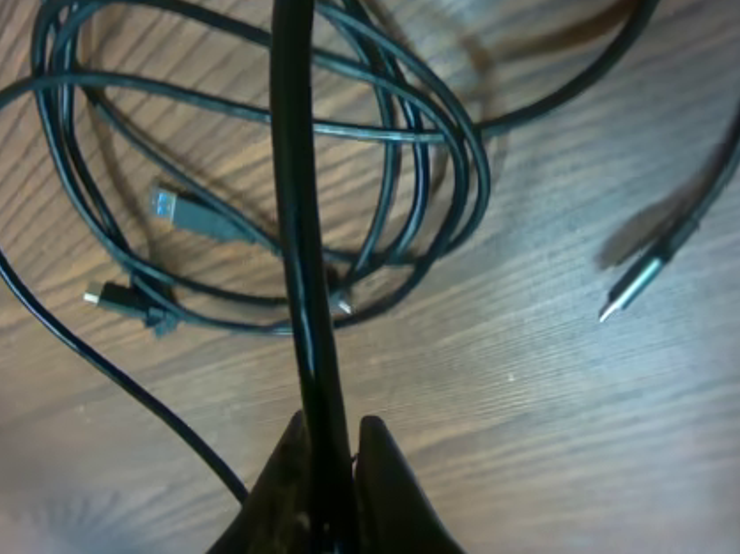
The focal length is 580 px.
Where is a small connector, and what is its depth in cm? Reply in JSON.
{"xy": [186, 211], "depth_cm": 24.4}
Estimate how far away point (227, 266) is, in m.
0.26
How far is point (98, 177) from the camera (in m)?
0.26
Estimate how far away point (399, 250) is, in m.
0.22
